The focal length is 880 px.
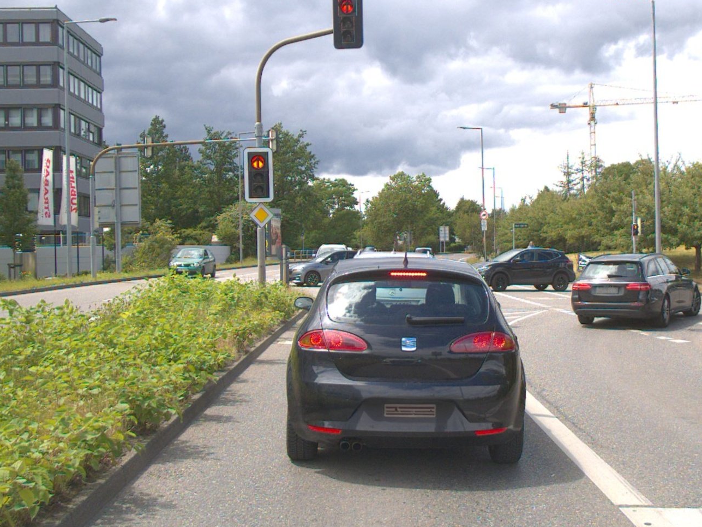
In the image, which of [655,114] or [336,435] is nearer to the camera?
[336,435]

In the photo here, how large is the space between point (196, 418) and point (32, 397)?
164cm

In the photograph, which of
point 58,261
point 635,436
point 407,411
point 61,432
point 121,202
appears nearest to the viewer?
point 61,432

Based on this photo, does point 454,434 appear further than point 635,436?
No

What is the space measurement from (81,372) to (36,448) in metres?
2.40

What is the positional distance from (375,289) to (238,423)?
1.70m

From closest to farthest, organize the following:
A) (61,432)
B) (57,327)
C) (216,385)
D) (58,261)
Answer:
(61,432) → (216,385) → (57,327) → (58,261)

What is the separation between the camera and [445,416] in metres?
5.80

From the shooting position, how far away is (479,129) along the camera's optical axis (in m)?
67.2

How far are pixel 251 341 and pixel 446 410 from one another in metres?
6.65

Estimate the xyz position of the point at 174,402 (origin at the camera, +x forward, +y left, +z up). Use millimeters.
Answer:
(6904, 1368, -1021)

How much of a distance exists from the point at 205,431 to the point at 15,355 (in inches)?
81.0

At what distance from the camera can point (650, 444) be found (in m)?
7.02

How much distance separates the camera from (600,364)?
12.0 metres

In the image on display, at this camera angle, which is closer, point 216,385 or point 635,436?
point 635,436

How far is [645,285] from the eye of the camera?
1724 cm

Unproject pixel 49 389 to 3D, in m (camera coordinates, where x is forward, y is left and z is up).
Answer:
(6.33, 2.13, -0.85)

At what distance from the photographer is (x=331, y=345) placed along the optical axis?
599cm

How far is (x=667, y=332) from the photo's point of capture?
16.9m

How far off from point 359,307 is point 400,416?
0.96 m

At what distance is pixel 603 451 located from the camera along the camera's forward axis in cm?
708

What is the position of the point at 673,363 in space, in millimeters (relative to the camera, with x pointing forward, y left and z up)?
(12111, -4490, -1327)

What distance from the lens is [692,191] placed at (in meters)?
46.2
